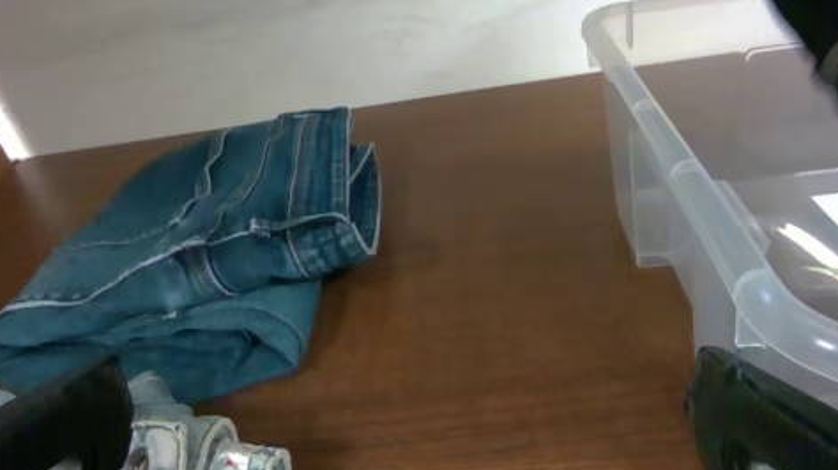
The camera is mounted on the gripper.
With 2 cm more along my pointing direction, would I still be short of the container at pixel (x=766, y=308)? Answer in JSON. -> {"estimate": true}
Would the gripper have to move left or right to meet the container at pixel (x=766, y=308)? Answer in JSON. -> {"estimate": "right"}
